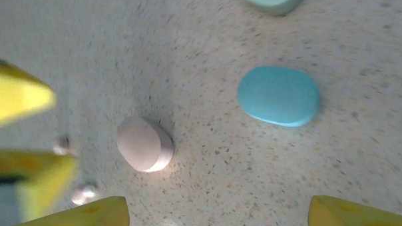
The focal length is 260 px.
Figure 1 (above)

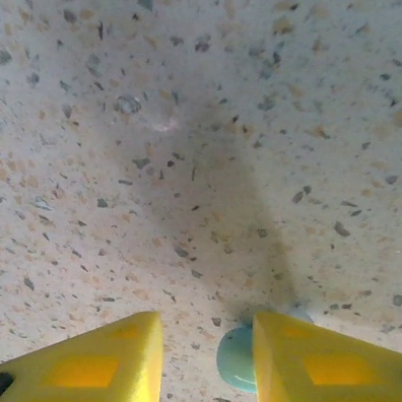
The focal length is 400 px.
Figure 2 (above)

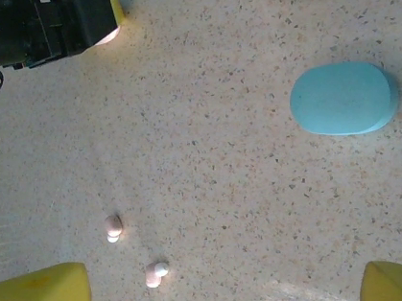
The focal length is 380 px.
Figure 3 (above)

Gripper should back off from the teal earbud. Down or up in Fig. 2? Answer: Up
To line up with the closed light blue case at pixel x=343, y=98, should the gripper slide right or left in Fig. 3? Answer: Right
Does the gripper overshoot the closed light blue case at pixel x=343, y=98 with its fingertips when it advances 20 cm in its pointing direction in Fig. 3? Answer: Yes
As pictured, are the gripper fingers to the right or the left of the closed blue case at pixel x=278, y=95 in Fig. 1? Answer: Left
